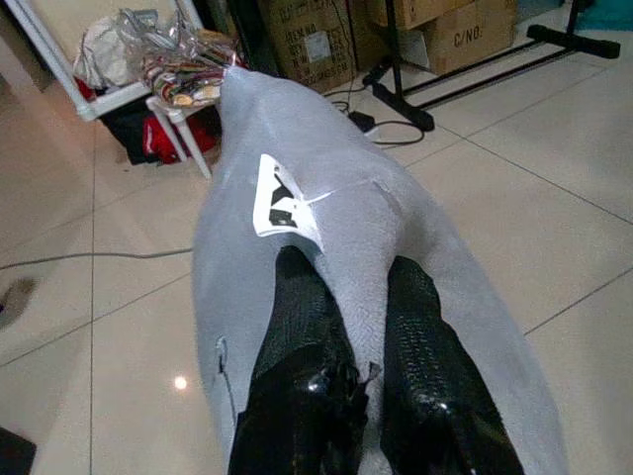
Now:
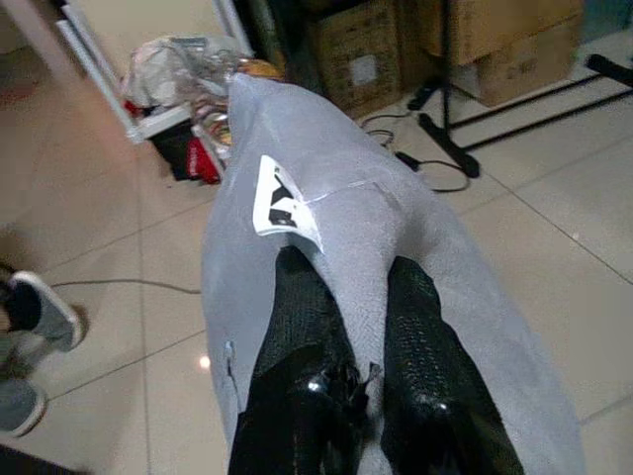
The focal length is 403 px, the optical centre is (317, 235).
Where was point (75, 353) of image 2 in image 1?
[18, 325]
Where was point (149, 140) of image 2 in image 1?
[102, 118]
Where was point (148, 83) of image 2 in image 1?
[100, 62]
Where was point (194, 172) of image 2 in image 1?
[150, 150]
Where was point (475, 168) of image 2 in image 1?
[429, 123]
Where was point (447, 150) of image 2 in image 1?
[402, 112]
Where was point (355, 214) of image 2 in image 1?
moved
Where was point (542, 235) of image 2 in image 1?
[496, 169]
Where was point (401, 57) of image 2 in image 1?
[353, 34]
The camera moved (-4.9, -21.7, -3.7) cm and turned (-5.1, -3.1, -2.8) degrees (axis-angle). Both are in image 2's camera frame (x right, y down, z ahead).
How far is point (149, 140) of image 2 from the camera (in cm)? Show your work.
Same point in image 1: (102, 118)
Lens distortion: small
Corrected for the turn = (102, 118) rotated by (5.1, 3.1, 2.8) degrees = (130, 72)
Parallax in y = 72 − 140 = -68 px
Pixels from centre = 72 − 235 = -163 px
Depth = (focal length × move down − pixels from centre × move ahead) / parallax = (403 × (-21.7) − (-163) × (-3.7)) / (-68) = (-8745.1 − 603.1) / (-68) = -9348.2 / (-68) = 137.5 cm
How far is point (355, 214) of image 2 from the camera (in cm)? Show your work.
Same point in image 1: it moved, so can't triangulate
Depth by eye ≈ 8.0 cm
